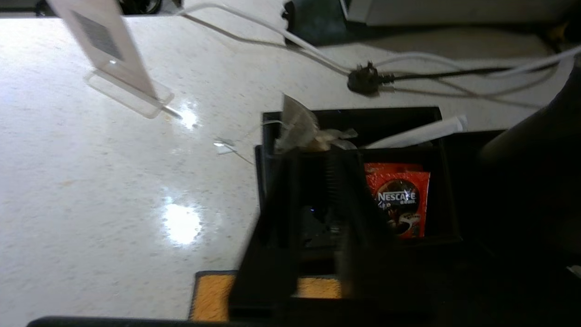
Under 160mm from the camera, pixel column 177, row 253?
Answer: No.
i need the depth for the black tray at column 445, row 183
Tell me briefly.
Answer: Maybe 252mm.
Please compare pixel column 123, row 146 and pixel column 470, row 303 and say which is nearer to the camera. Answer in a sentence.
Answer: Pixel column 470, row 303 is nearer.
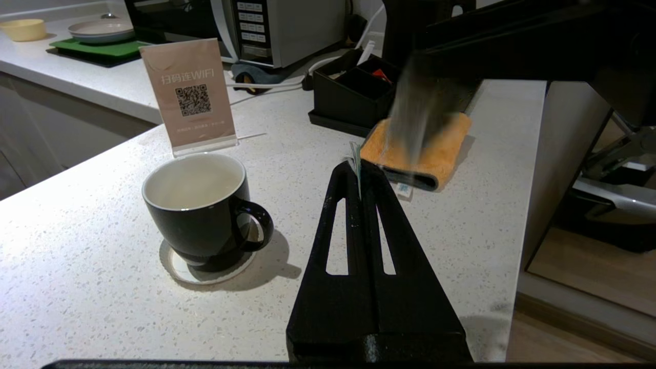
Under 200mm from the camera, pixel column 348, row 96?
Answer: No.
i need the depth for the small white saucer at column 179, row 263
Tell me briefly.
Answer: Maybe 344mm.
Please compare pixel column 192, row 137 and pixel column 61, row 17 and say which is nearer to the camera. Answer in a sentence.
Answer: Pixel column 192, row 137 is nearer.
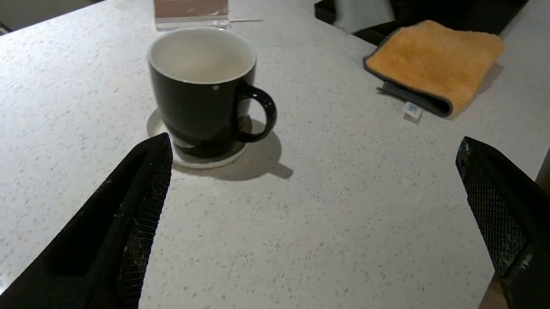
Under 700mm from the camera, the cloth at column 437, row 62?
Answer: Yes.
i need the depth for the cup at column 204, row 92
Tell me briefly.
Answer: Maybe 335mm.
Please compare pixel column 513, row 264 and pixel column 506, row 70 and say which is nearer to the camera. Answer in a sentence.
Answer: Pixel column 513, row 264 is nearer.
